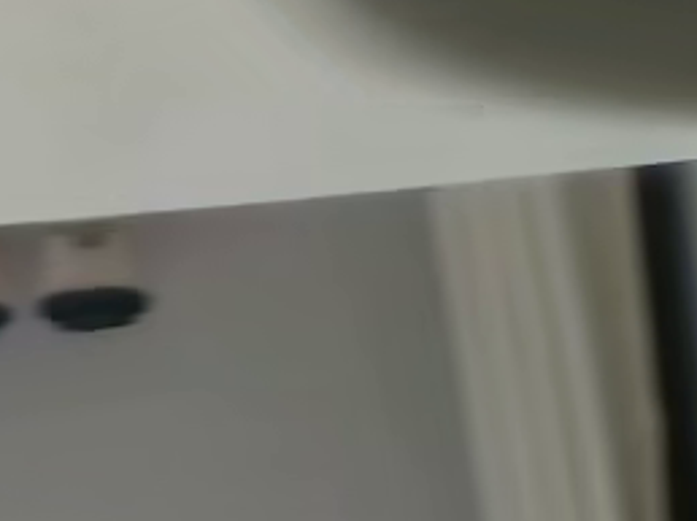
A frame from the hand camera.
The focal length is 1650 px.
Between the surface at (322, 74) and the surface at (20, 381), the one that comes first in depth is the surface at (322, 74).
The surface at (690, 198) is at a depth of 1.15 metres.
From where the picture was taken, the surface at (347, 327) is about 1.50 metres away.
Seen from the camera, the surface at (90, 438) lies at a depth of 1.50 metres.
In this image, the depth of the surface at (322, 354) is roughly 1.50 metres.
The surface at (109, 452) has a depth from the camera of 1.50 metres.
